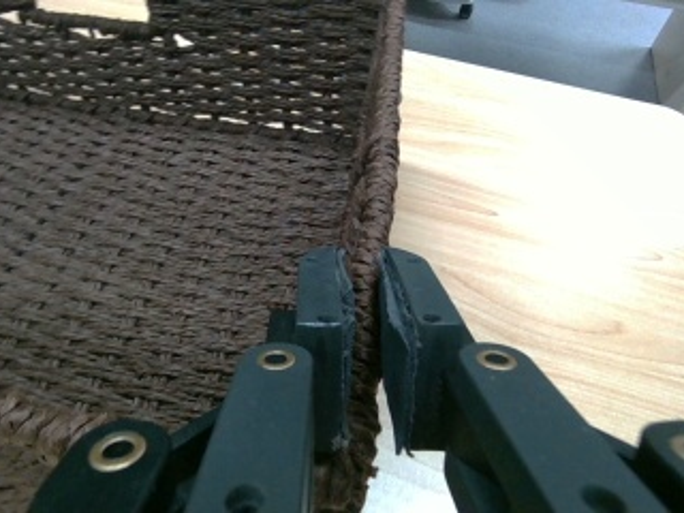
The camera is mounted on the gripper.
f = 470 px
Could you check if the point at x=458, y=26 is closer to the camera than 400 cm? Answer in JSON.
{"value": true}
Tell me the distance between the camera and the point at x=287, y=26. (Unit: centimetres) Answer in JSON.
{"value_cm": 26.8}
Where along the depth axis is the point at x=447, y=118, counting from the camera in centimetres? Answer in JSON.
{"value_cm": 36.0}
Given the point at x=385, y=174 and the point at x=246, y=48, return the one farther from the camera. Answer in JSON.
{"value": "point at x=246, y=48"}
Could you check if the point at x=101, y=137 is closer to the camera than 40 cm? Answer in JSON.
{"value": true}
